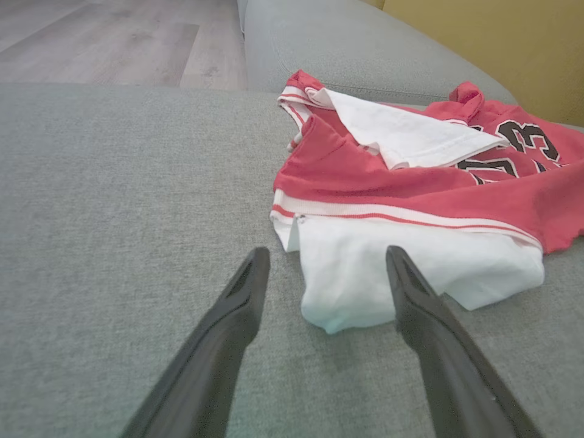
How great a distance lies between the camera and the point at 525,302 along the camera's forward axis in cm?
14.4

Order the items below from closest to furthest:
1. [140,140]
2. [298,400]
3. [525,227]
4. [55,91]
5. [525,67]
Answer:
1. [298,400]
2. [525,227]
3. [140,140]
4. [55,91]
5. [525,67]

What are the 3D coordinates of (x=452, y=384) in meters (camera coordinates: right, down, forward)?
(0.034, 0.035, 0.057)

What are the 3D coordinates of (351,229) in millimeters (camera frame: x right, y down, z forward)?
(25, 4, 125)

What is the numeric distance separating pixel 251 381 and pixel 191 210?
9.6 centimetres

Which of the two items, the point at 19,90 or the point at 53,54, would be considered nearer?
the point at 19,90

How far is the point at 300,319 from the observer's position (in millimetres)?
128

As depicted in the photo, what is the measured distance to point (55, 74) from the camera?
117.9 centimetres

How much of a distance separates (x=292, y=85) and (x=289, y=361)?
25.3 centimetres

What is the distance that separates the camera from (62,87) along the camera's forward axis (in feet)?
0.98

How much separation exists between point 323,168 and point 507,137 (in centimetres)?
20.7

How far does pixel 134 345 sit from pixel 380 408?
9.6 centimetres

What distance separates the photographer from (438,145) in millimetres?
228

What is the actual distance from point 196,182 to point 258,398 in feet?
0.42

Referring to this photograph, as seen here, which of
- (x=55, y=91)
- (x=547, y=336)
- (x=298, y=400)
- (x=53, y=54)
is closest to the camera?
(x=298, y=400)

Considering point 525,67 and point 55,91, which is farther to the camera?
point 525,67

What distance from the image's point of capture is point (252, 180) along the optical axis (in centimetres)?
19.5

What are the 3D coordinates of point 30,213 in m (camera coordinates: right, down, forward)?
(-0.131, -0.003, 0.160)

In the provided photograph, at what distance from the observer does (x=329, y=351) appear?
0.391 feet

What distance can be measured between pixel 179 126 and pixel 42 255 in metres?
0.14

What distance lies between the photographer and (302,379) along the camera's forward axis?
4.38 inches

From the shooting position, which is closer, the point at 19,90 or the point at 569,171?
the point at 569,171

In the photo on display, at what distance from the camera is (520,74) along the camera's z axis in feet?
2.14
